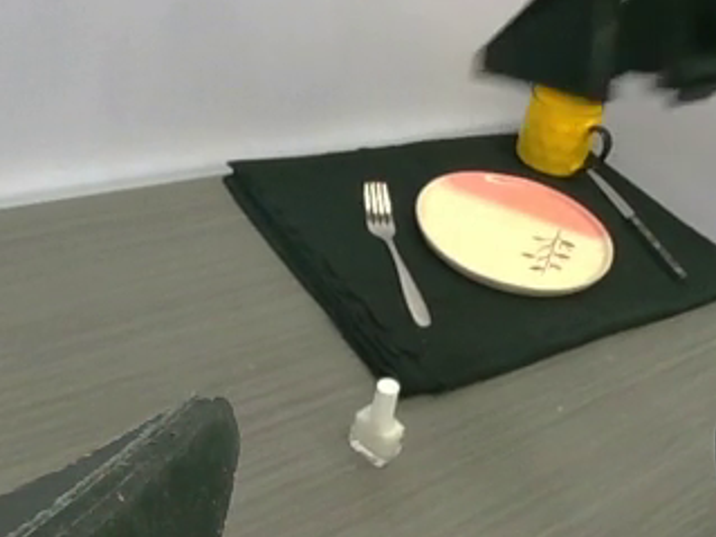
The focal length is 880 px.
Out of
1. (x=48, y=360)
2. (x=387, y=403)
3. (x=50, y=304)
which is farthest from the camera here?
(x=50, y=304)

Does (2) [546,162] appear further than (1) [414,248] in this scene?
Yes

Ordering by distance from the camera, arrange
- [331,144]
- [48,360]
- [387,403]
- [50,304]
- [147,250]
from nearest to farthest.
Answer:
[387,403]
[48,360]
[50,304]
[147,250]
[331,144]

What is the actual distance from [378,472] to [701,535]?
0.806 feet

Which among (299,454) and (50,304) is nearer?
(299,454)

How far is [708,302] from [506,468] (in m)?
0.350

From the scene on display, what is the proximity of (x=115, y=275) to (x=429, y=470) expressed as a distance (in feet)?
1.023

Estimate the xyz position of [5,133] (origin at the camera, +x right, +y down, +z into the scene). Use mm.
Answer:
(-299, -115, 815)

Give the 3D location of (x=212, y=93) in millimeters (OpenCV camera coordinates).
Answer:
(-139, -170, 900)

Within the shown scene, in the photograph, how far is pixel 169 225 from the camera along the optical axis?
0.830 meters

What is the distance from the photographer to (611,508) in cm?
62.8

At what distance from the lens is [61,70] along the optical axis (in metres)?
0.809

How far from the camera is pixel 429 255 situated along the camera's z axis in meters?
0.843

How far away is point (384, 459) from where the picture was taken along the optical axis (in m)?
0.638

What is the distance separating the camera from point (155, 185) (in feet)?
2.886

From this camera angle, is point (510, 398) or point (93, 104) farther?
point (93, 104)

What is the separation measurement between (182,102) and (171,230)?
0.141m

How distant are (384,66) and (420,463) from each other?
511 millimetres

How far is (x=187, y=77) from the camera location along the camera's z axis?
0.876 m

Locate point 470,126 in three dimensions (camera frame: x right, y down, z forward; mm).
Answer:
(142, -177, 1110)

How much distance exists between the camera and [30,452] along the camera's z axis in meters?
0.602

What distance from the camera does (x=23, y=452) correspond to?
1.975 feet

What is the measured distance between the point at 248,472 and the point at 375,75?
53.1 cm
